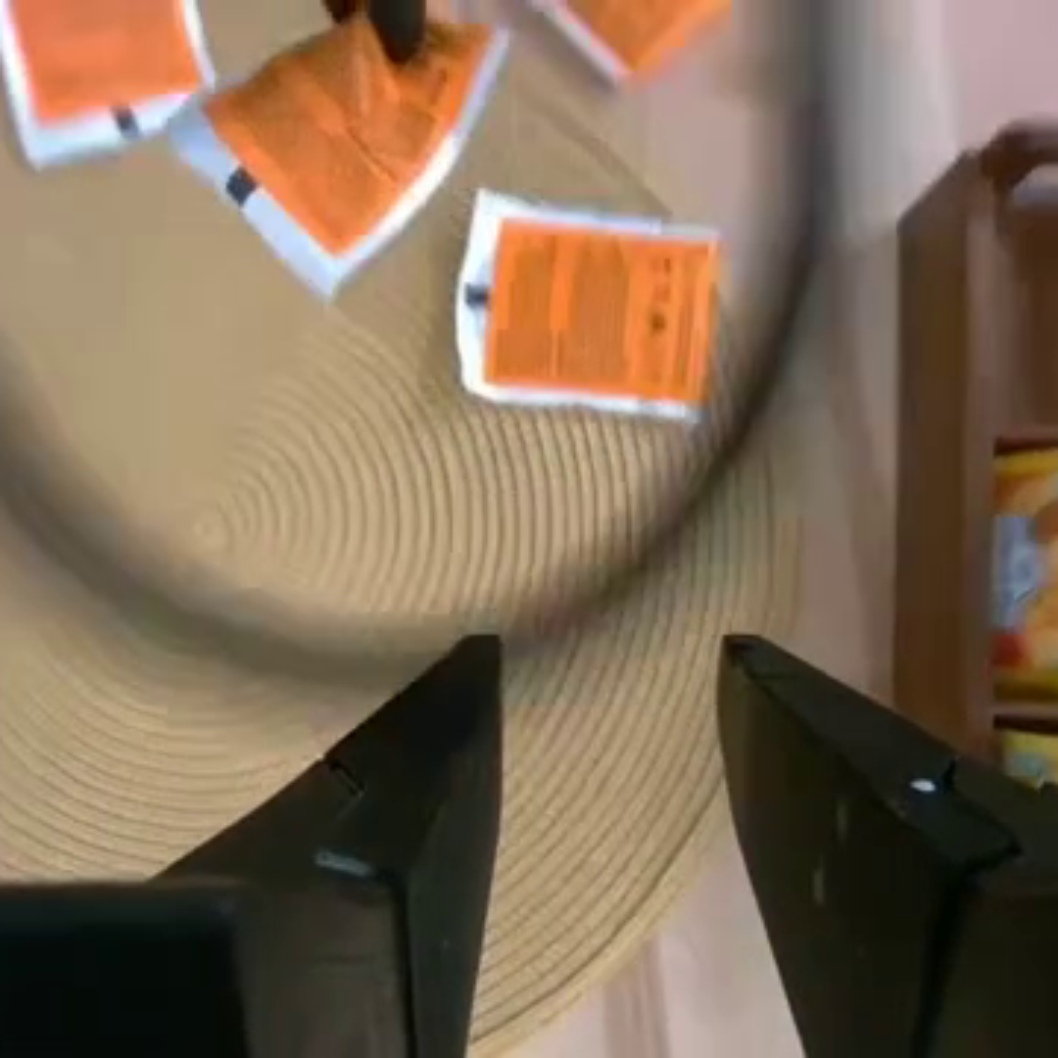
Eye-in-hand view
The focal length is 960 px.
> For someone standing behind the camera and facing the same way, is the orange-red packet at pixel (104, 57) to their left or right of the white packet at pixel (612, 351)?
left
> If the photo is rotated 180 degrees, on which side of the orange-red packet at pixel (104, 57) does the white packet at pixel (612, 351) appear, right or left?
left
